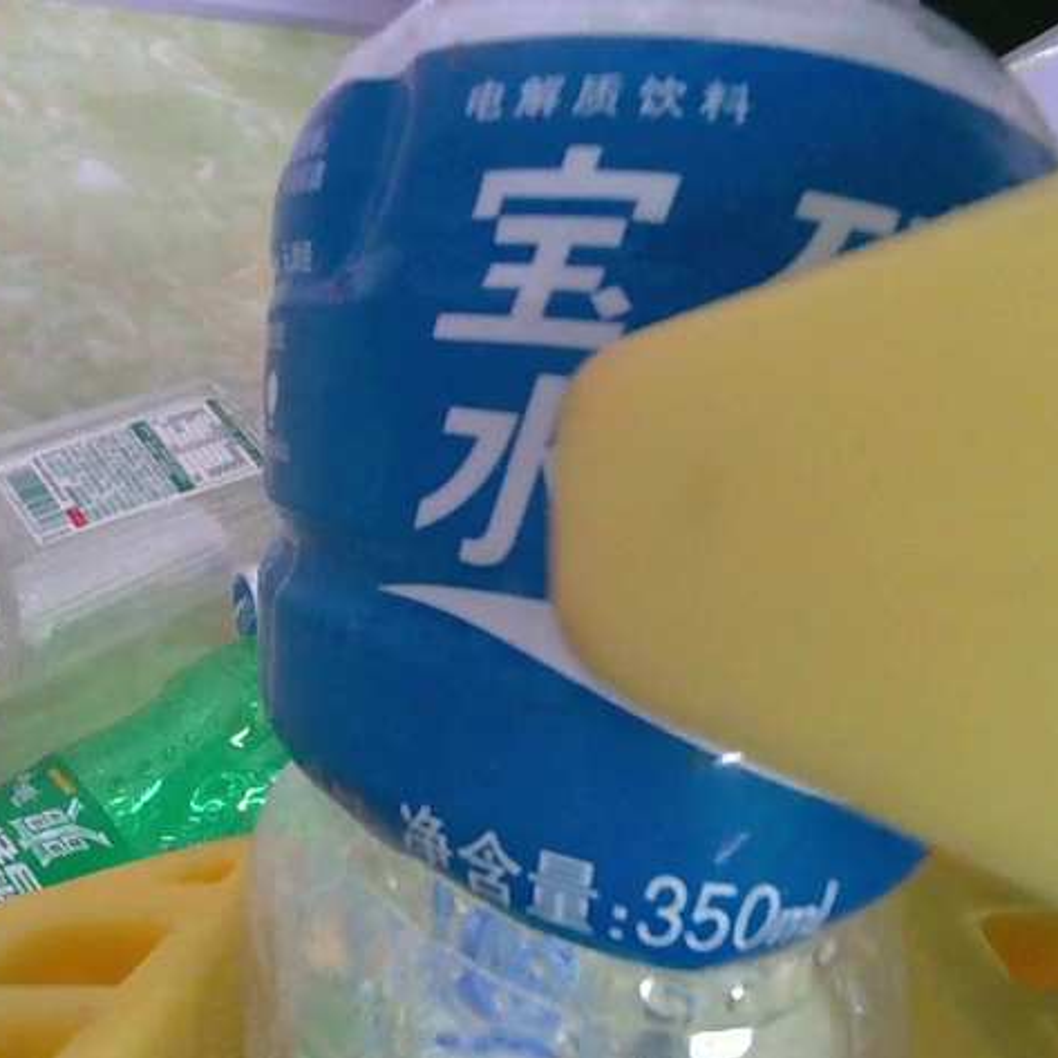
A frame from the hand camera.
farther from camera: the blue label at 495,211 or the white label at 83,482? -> the white label
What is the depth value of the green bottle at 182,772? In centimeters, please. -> 21.0 centimeters
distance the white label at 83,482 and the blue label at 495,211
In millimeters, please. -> 214 millimeters
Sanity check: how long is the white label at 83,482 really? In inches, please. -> 2.7 inches
